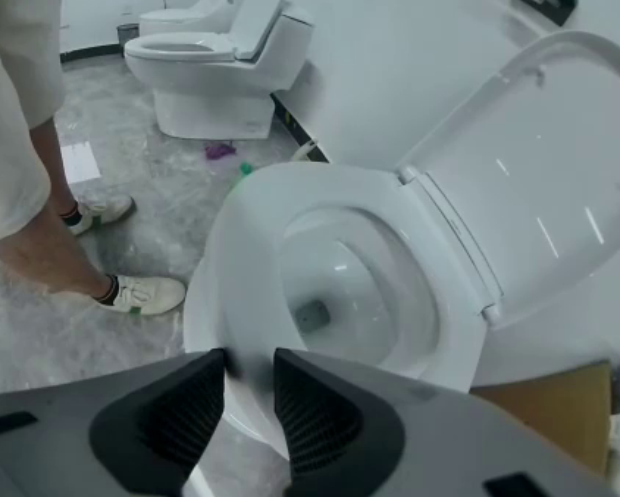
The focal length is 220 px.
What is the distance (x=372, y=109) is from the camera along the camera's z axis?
2.758 feet

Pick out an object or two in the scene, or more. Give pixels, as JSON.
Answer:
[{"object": "lid", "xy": [556, 169]}, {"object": "seat", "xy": [249, 208]}]

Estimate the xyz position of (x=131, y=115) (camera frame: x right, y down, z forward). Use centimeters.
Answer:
(-92.1, -74.6, 83.7)

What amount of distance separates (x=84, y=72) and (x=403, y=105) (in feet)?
7.11

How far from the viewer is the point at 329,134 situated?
1058 mm

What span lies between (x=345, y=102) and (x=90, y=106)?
4.667 ft

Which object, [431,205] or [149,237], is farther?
[149,237]

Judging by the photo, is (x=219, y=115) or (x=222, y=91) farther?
(x=219, y=115)

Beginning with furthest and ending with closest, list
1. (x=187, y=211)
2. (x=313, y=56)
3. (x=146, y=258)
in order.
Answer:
(x=313, y=56), (x=187, y=211), (x=146, y=258)

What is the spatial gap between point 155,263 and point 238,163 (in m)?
0.61

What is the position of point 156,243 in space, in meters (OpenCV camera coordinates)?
(-0.511, -0.017, 0.629)

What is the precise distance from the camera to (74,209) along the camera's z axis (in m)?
0.43

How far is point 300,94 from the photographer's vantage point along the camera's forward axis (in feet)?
3.67

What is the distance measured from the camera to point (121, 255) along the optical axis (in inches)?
21.79

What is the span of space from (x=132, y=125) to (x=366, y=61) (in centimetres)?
114.8

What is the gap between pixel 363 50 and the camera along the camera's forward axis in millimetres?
758

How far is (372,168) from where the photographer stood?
93.6 centimetres

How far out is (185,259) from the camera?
65.1cm
